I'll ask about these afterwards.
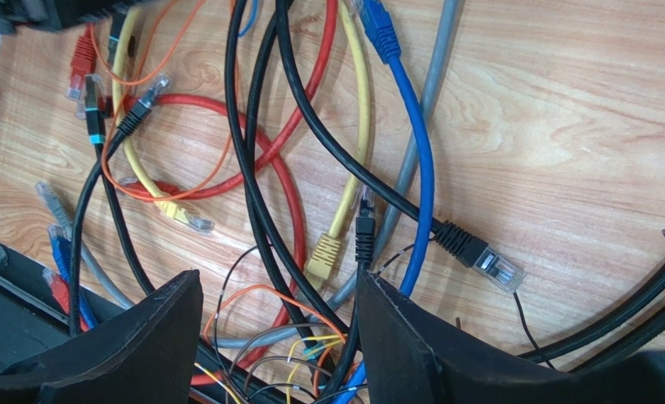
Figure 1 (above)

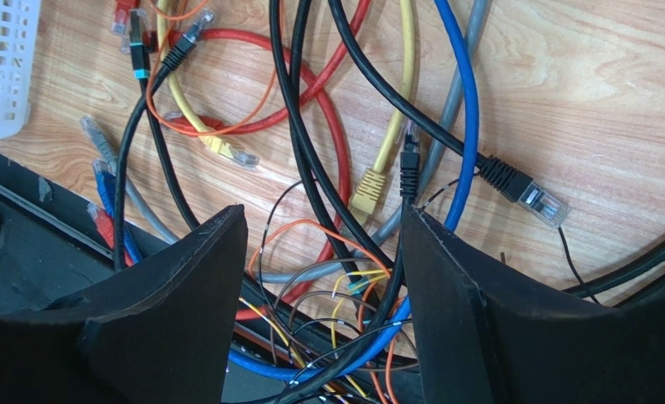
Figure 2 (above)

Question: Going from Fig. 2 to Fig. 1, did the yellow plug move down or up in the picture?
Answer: Down

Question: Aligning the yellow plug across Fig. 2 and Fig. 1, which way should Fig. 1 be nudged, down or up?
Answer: Up

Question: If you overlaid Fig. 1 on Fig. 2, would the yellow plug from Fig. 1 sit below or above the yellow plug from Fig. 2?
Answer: Below

